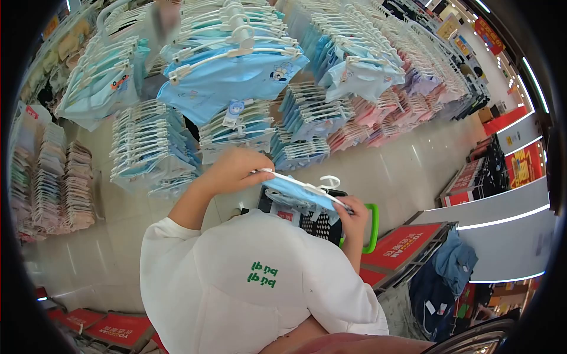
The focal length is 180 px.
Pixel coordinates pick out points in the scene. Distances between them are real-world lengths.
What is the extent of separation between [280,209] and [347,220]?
109.7 cm

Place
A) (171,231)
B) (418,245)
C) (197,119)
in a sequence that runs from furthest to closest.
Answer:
1. (418,245)
2. (197,119)
3. (171,231)

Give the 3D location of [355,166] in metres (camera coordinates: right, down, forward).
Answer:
(0.724, -0.032, 1.780)

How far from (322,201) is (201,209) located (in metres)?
0.248

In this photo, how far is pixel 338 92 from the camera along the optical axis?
50.4 cm

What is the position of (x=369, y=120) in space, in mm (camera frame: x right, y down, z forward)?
(492, -289, 958)

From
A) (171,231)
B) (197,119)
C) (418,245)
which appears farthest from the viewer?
(418,245)

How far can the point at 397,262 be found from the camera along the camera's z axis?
0.916m

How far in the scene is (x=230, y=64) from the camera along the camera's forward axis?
0.936 ft

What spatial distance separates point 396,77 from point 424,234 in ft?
4.396

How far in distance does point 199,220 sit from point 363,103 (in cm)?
95.0

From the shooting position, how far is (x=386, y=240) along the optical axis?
56.99 inches

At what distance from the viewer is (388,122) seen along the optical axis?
1.261 m

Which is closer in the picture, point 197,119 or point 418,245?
point 197,119

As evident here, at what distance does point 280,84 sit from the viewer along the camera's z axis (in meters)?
0.403

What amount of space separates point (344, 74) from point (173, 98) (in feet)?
1.365

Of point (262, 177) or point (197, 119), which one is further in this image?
point (197, 119)

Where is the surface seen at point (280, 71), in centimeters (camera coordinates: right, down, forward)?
(-1.2, -22.7, 37.7)

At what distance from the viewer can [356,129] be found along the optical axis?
120.2 cm

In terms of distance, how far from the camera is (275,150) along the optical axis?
1096mm

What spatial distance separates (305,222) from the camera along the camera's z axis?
131.7 cm

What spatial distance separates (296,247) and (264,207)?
1.188 m
